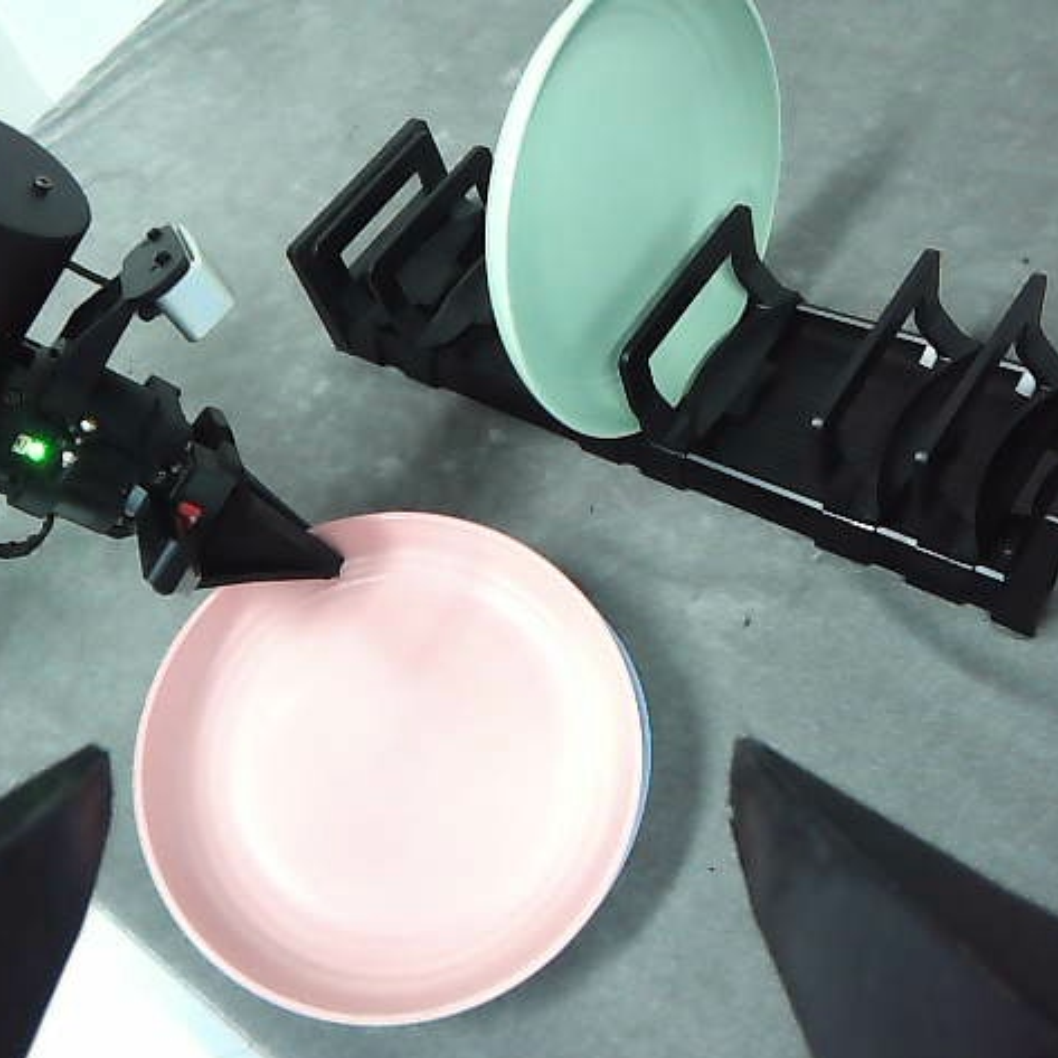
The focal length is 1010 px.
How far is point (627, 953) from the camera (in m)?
0.382
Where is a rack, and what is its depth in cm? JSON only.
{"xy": [942, 457], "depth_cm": 39.0}
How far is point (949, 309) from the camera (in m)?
0.495
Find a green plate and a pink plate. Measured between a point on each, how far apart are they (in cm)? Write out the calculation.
Green plate: at (643, 112), depth ≈ 43.9 cm
Pink plate: at (390, 761), depth ≈ 44.5 cm
Gap across the image ≈ 30.4 cm
Depth gap = 44.5 − 43.9 = 0.6 cm
Straight-line distance = √(gap across the image² + depth gap²) = √(30.4² + 0.6²) = 30.4 cm
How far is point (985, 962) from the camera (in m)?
0.075
